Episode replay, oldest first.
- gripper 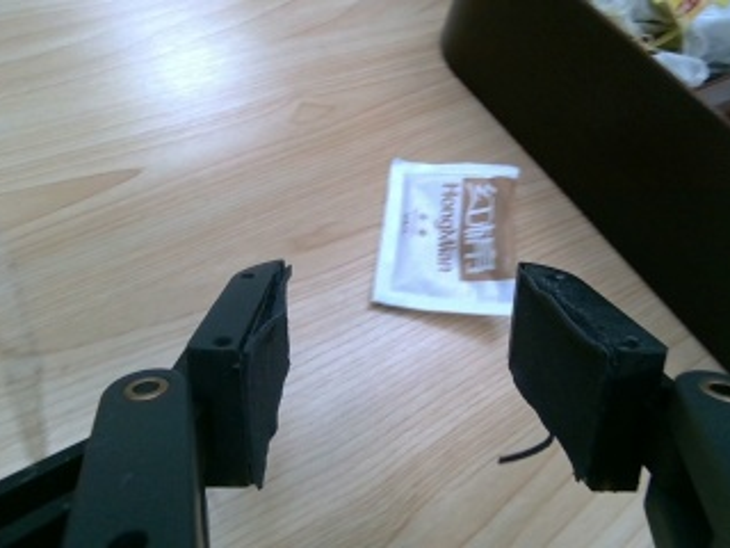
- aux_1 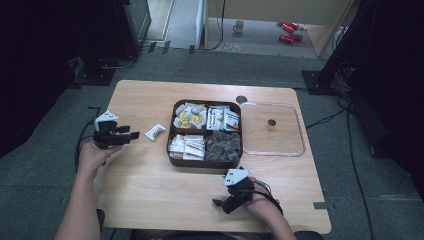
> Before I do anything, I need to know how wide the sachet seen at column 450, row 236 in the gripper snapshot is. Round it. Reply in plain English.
Best guess: 2in.
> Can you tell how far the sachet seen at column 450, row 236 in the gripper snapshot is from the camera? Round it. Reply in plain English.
Approximately 7in.
